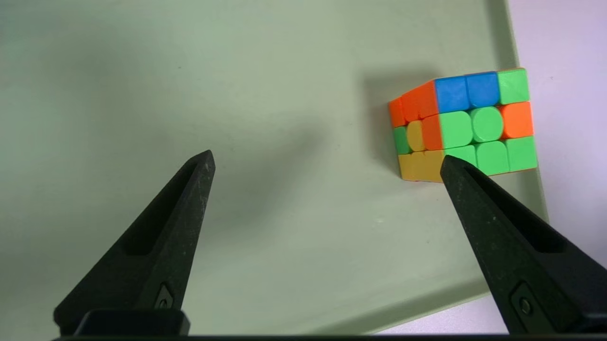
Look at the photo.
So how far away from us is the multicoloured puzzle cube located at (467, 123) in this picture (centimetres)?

The multicoloured puzzle cube located at (467, 123) sits about 15.9 centimetres away.

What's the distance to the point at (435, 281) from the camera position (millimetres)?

That's 219 millimetres.

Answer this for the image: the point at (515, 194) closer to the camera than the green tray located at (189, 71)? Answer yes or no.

No

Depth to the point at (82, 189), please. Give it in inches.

It's roughly 7.2 inches from the lens.

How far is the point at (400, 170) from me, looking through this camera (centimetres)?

Close to 21.3 centimetres.

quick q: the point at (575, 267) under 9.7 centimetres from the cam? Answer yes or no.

Yes

